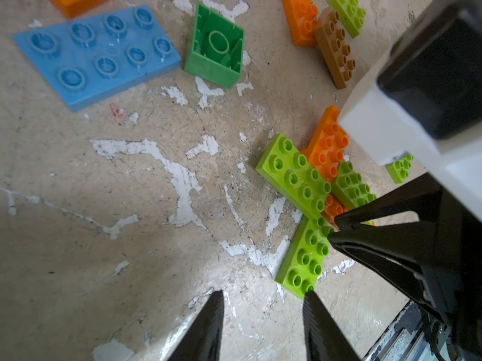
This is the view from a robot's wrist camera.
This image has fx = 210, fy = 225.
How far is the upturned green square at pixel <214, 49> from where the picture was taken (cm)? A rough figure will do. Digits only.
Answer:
13
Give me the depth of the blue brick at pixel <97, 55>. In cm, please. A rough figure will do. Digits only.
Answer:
10
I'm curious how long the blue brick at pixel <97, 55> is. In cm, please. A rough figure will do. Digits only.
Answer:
6
